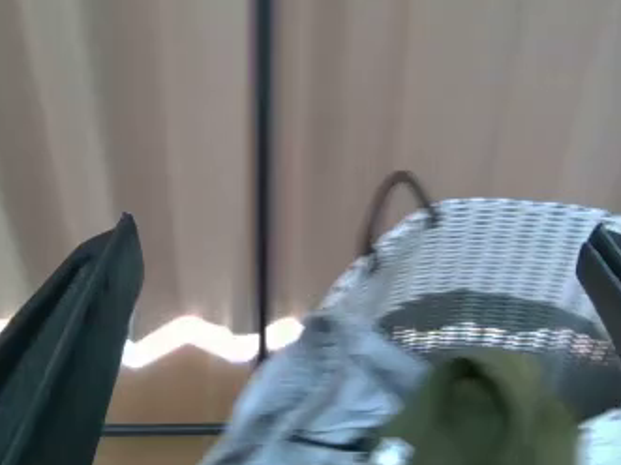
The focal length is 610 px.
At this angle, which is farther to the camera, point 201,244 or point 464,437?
point 201,244

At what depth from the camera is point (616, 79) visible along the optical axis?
1038mm

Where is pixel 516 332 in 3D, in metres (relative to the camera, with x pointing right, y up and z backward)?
(0.296, -0.145, -0.866)

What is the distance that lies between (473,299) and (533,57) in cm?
45.4

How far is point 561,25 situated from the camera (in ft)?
3.38

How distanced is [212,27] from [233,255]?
0.41 m

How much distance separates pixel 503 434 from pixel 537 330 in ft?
1.59

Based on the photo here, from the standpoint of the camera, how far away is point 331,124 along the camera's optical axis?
1.04 metres

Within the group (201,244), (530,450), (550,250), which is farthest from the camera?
(201,244)

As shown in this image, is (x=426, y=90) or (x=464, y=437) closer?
(x=464, y=437)

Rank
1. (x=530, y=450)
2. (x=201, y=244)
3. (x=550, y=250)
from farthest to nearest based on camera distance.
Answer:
(x=201, y=244), (x=550, y=250), (x=530, y=450)

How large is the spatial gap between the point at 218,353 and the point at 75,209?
34.9cm

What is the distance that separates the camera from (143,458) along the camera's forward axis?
2.975ft

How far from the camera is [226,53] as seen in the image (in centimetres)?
93.9

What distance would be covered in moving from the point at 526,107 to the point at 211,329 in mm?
699

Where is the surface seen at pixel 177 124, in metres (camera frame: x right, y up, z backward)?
(-0.209, 0.167, -0.977)

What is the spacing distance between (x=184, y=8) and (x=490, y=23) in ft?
1.58

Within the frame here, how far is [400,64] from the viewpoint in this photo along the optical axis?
3.303 ft

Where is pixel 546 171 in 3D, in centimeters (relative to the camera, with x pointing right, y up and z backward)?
(45.7, 11.6, -118.4)

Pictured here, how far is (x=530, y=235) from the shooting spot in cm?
83.2

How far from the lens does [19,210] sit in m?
0.99

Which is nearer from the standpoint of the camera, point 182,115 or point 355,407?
point 355,407

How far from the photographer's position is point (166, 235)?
1.07m
